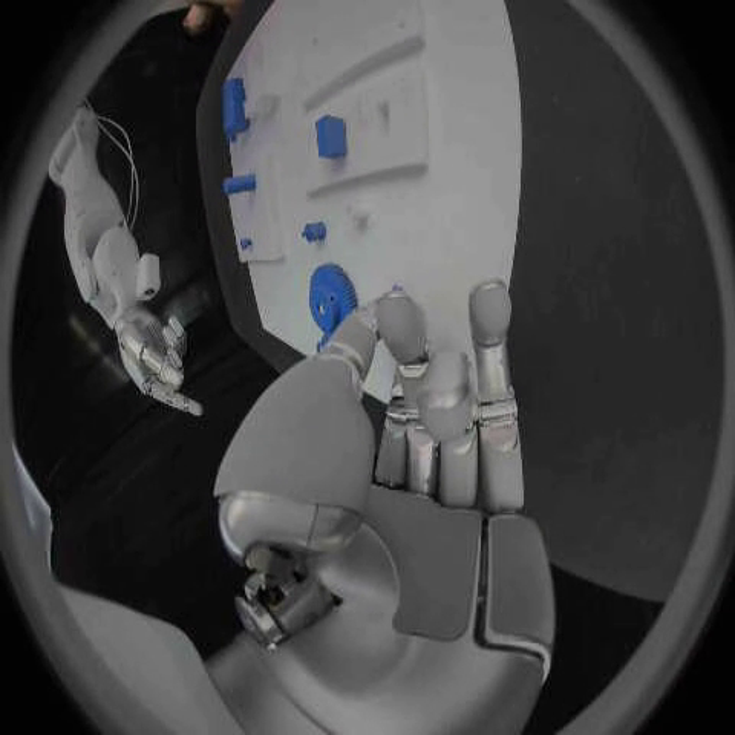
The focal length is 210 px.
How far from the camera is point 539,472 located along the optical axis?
13.7cm

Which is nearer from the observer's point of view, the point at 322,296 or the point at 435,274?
the point at 435,274

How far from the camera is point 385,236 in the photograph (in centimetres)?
13.9

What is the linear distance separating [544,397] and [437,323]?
0.297 ft

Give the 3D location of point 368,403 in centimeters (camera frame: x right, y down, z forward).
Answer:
(-0.4, 3.4, 24.3)

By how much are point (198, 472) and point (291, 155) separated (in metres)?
0.808

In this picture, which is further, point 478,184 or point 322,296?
point 322,296

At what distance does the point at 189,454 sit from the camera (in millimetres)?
591

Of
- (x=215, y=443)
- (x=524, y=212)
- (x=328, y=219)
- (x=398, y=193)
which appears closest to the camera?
(x=524, y=212)

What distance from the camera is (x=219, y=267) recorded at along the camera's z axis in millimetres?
468

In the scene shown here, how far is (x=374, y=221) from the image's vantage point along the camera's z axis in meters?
0.139

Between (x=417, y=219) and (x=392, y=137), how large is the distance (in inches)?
1.80

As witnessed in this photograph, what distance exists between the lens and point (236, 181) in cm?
16.7

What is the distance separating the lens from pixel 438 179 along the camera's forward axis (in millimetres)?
101

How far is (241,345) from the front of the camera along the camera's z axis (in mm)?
1045

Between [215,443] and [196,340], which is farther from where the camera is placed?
[196,340]

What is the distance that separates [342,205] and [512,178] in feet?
0.406

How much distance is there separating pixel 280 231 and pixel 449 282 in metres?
0.196

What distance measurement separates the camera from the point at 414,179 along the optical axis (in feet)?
0.357

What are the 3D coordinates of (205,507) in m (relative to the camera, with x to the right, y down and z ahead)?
(-0.518, 0.353, 0.472)

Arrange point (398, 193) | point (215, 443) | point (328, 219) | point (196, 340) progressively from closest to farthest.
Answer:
point (398, 193)
point (328, 219)
point (215, 443)
point (196, 340)

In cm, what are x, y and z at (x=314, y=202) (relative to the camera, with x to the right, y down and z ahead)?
(-5.2, -12.0, 16.5)

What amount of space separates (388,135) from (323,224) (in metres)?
0.089
